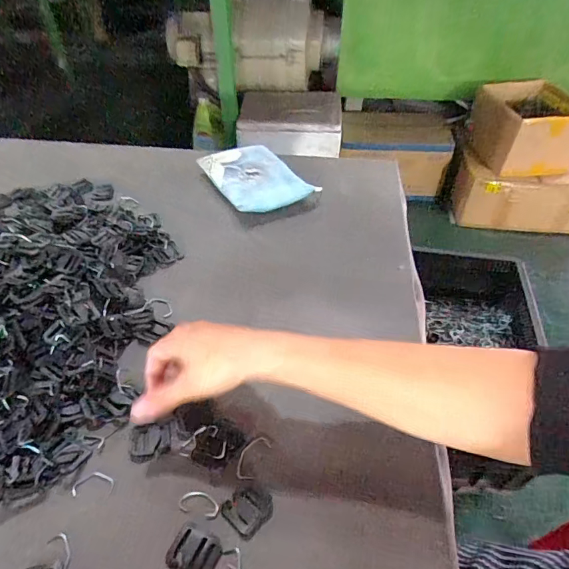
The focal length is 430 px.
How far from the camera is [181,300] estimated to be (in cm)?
50.0

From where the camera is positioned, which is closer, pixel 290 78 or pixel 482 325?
pixel 482 325

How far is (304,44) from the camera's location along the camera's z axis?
165.6cm

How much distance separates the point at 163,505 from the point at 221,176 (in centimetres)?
45.0

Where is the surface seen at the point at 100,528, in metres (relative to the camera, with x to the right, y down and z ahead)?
(-0.141, 0.187, 0.323)

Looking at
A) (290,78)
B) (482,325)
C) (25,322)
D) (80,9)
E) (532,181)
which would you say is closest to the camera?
(25,322)

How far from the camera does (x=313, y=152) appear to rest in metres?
1.67

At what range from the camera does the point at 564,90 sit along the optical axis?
164.1 cm

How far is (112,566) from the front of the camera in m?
0.30

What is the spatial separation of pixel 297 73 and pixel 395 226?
135.3cm

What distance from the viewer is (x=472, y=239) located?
1.57 m

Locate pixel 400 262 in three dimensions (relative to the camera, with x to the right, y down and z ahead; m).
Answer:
(0.145, -0.028, 0.545)

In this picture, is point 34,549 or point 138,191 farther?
point 138,191

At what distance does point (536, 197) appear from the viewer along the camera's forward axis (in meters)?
1.47

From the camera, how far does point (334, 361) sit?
32.8 cm

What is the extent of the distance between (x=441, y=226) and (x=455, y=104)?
1.891ft

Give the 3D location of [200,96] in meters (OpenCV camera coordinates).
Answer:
(-0.338, -0.755, 1.741)

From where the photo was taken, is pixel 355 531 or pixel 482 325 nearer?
pixel 355 531

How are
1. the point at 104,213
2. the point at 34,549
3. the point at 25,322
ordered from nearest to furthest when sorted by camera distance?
the point at 34,549
the point at 25,322
the point at 104,213

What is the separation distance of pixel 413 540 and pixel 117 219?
49.9cm

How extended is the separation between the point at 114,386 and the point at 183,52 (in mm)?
1684

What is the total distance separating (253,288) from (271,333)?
0.18m

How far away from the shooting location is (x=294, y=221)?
0.60m
